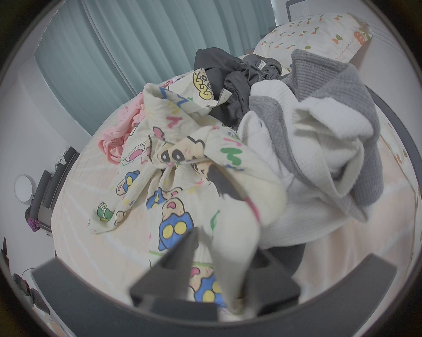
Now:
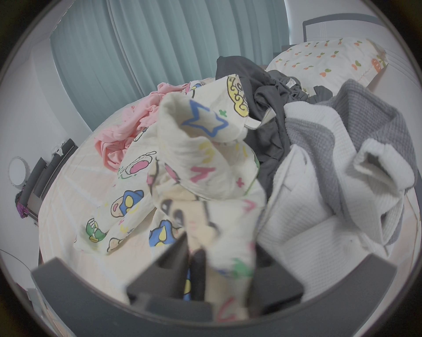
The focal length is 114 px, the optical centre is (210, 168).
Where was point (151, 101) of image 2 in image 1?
[140, 100]
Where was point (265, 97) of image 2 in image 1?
[231, 82]
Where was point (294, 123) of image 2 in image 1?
[253, 100]
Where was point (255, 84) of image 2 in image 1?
[227, 71]
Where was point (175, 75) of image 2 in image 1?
[166, 71]
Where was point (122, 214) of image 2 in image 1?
[125, 192]
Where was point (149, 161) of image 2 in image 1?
[143, 149]
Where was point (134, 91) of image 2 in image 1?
[126, 94]
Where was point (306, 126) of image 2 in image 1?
[257, 101]
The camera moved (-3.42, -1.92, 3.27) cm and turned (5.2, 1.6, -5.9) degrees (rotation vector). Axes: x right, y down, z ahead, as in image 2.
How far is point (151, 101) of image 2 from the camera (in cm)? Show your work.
Same point in image 1: (140, 100)
Lens distortion: too large to triangulate
Estimated depth ≈ 16.7 cm
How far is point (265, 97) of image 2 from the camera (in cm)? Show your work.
Same point in image 1: (231, 82)
Lens distortion: too large to triangulate
Estimated depth ≈ 13.2 cm
